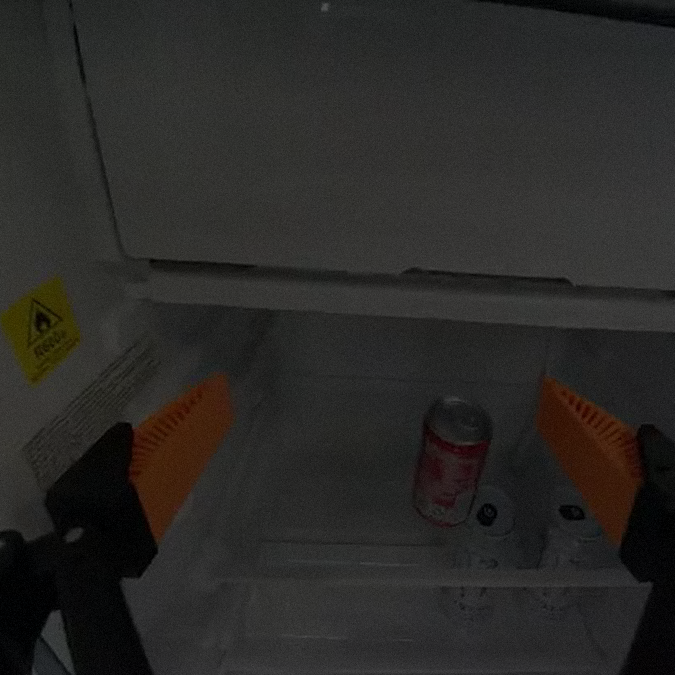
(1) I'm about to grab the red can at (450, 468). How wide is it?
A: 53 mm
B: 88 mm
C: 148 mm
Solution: A: 53 mm
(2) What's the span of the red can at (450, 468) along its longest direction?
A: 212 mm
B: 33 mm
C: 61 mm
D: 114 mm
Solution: D: 114 mm
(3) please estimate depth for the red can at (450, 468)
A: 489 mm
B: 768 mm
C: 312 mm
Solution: C: 312 mm
